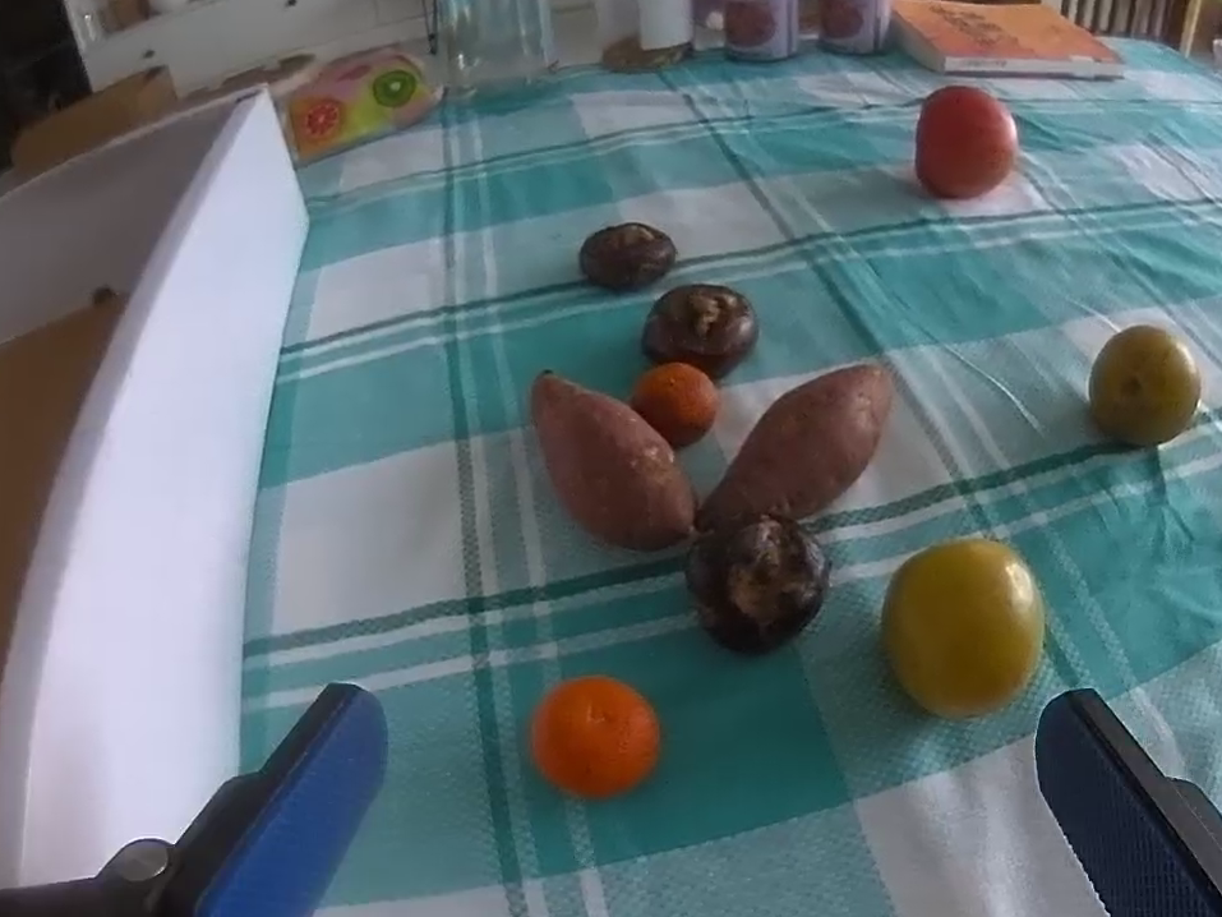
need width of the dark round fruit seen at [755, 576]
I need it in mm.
About 42 mm.
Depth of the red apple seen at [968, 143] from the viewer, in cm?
About 39.3 cm.
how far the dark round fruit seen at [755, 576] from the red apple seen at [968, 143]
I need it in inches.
About 11.7 in.
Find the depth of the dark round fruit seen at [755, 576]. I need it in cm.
About 23.0 cm.
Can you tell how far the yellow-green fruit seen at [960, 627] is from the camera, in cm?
About 19.8 cm.
